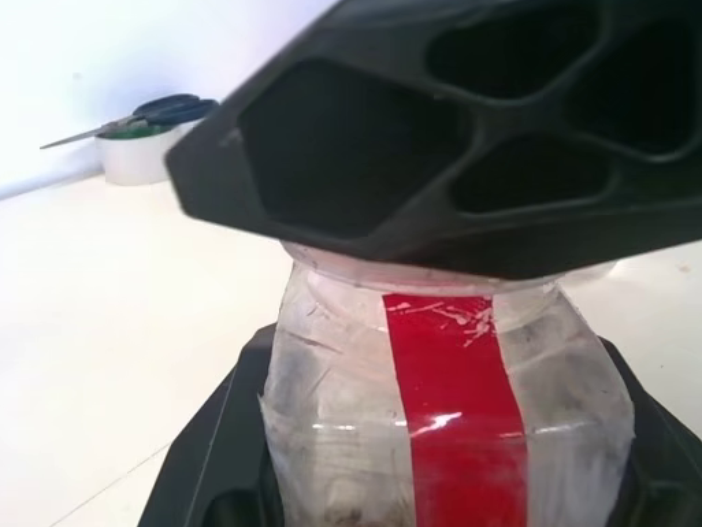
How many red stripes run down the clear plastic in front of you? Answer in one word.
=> One
In this picture, how far from the camera is the point located at column 444, row 472?
=> 0.057 m.
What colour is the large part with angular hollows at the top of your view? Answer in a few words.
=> It is black
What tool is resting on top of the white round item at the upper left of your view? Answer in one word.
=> Scissors
Please compare the spot at pixel column 106, row 513 and the spot at pixel column 223, row 467 and say which is nearer to the camera.
=> The spot at pixel column 223, row 467.
Compare the spot at pixel column 507, row 401 with the spot at pixel column 107, row 523: which one is closer to the camera?
=> The spot at pixel column 507, row 401.
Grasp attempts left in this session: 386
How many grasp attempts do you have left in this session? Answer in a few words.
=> 386 grasp attempts
